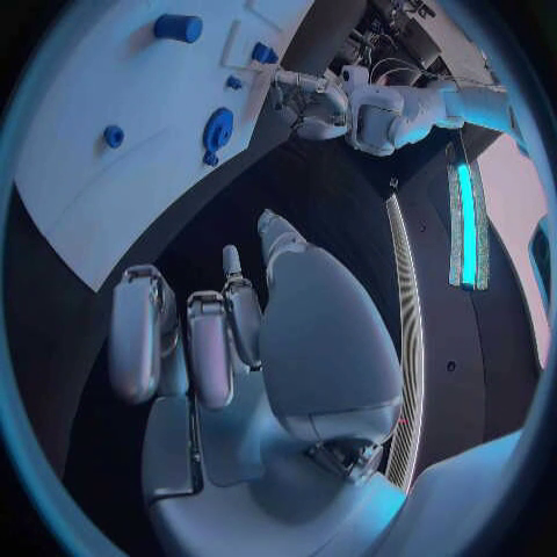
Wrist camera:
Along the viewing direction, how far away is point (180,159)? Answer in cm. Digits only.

17.1

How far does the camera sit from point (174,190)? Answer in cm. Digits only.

19.8

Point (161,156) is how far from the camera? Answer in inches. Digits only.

5.4

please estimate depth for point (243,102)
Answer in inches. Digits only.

8.1

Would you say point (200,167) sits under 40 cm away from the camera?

Yes

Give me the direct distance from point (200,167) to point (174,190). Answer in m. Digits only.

0.058

